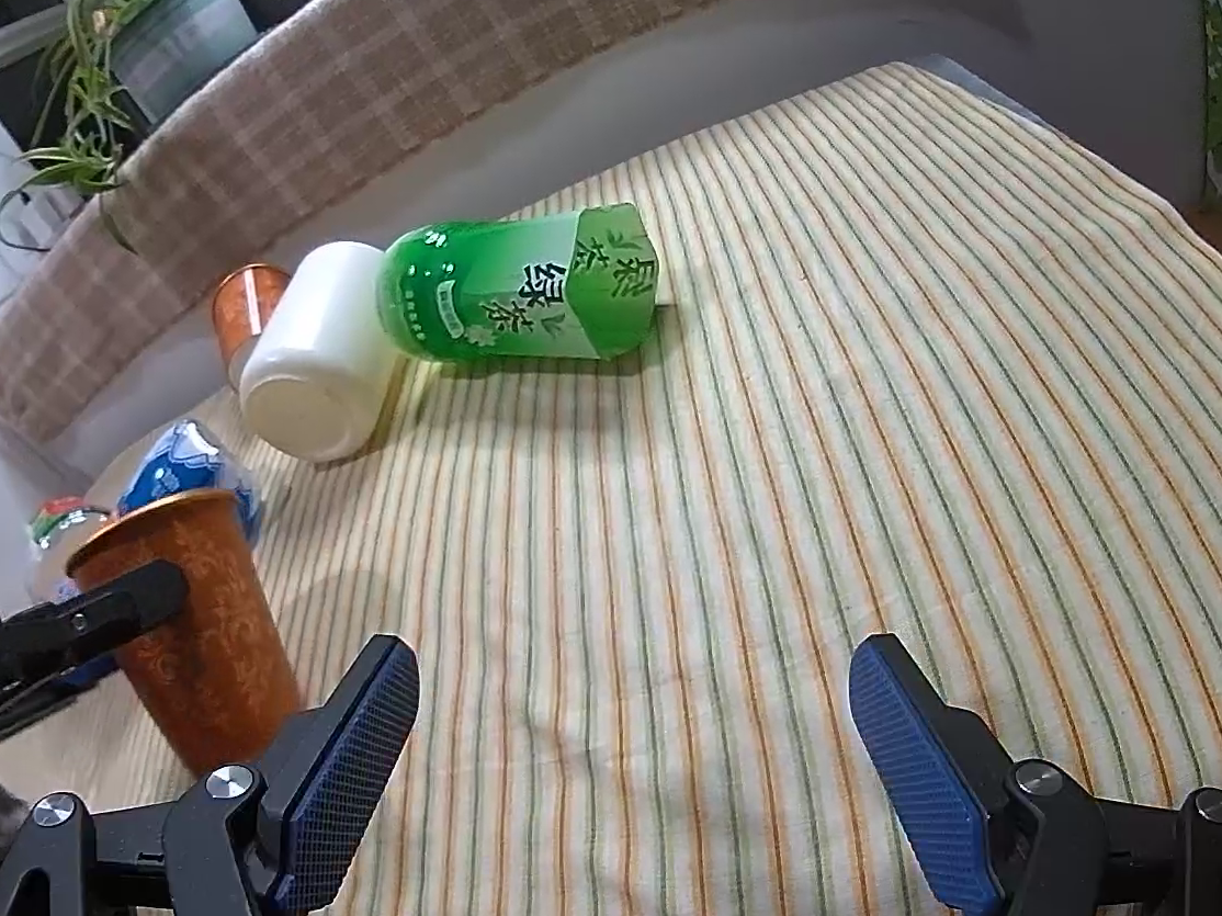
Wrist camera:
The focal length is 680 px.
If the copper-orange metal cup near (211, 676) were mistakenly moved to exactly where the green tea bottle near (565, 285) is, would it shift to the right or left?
right
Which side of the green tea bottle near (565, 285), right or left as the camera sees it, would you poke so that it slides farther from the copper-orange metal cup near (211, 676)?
left
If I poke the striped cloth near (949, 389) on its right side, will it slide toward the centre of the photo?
yes
